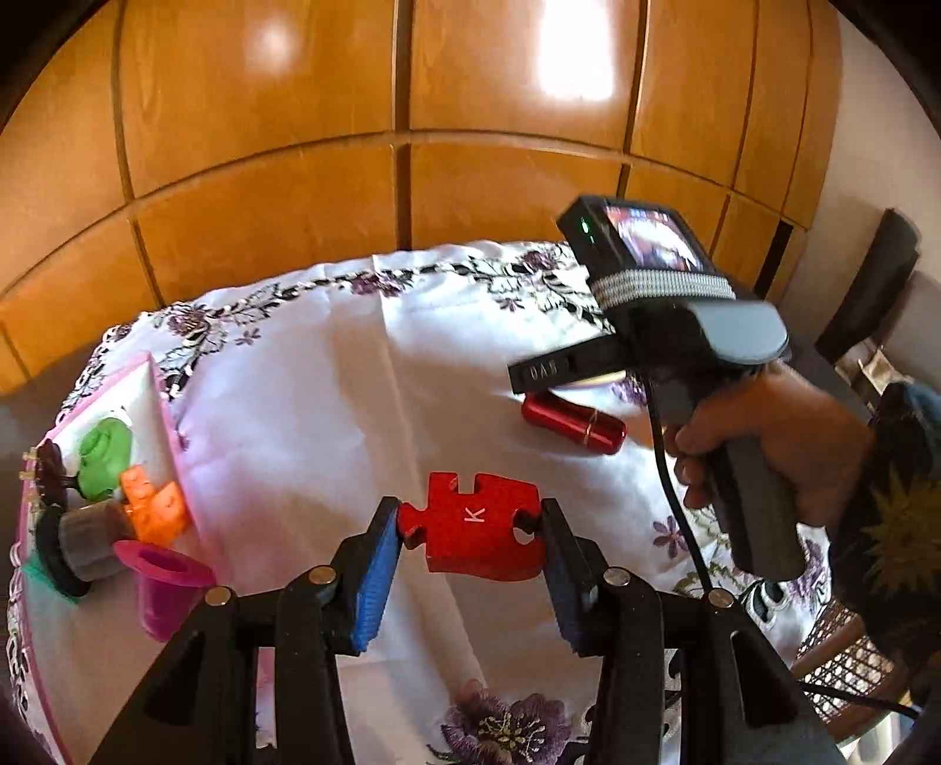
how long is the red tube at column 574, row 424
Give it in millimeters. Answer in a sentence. End to end, the red tube at column 574, row 424 spans about 74 mm.
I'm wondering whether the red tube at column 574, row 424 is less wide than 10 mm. No
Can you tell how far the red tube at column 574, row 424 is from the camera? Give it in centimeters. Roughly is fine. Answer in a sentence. In this image, the depth of the red tube at column 574, row 424 is roughly 23 cm.
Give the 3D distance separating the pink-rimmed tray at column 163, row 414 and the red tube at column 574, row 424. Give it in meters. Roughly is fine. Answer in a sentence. The distance separating the pink-rimmed tray at column 163, row 414 and the red tube at column 574, row 424 is roughly 0.32 m.
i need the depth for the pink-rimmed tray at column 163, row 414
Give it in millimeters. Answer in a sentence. The estimated depth of the pink-rimmed tray at column 163, row 414 from the camera is 217 mm.
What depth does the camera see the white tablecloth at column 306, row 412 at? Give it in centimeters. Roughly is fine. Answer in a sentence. From where the picture was taken, the white tablecloth at column 306, row 412 is about 24 cm away.
